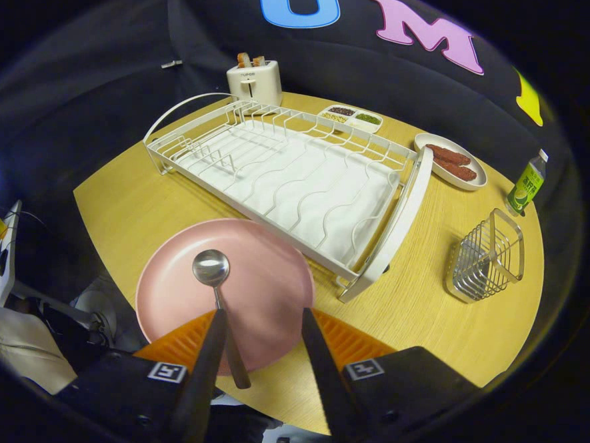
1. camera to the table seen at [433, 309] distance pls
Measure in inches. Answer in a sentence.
It's 7.9 inches away.
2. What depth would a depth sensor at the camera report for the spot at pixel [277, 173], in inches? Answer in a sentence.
That's 13.7 inches.
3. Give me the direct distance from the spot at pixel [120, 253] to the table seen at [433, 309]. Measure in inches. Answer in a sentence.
That's roughly 17.5 inches.
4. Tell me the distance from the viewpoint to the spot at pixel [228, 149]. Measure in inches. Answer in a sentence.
It's about 16.1 inches away.
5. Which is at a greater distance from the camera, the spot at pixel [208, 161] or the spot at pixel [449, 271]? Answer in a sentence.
I'd go with the spot at pixel [208, 161].
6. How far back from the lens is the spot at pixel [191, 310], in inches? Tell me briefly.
7.7 inches or so.
